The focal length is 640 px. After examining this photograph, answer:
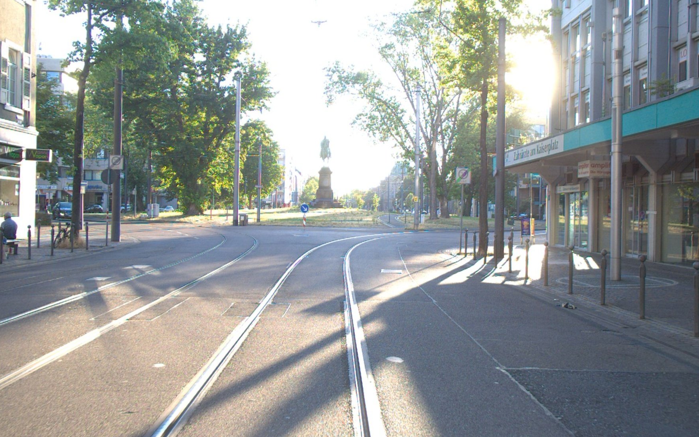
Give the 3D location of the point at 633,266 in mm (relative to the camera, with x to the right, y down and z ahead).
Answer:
(7833, 1258, 17621)

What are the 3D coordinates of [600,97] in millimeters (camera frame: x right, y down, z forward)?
(9274, -4265, 23489)

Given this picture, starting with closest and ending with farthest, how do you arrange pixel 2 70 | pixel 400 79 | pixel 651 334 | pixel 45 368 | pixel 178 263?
pixel 45 368
pixel 651 334
pixel 178 263
pixel 2 70
pixel 400 79

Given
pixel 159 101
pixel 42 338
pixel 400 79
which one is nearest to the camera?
pixel 42 338

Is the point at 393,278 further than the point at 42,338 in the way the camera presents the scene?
Yes

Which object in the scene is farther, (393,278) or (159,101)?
(159,101)

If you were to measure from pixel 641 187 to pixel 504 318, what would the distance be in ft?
44.3

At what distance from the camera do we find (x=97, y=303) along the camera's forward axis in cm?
1038

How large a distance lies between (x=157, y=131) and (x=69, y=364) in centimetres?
5855

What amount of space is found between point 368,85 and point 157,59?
122ft

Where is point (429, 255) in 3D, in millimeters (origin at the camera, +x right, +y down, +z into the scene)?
(2836, 1256, 22621)

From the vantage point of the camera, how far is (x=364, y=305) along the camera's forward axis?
10437mm

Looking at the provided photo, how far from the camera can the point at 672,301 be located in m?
11.2

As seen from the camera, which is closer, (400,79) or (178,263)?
(178,263)

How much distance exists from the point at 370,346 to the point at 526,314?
367 centimetres

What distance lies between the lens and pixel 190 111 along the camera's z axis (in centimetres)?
5731

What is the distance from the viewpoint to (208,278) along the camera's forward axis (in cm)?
1399

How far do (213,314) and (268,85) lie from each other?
51.7 m

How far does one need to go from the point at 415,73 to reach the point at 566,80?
44.6m

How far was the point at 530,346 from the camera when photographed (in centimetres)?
750

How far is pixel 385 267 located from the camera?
17.6m

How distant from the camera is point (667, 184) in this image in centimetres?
1931

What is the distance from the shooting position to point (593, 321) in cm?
954
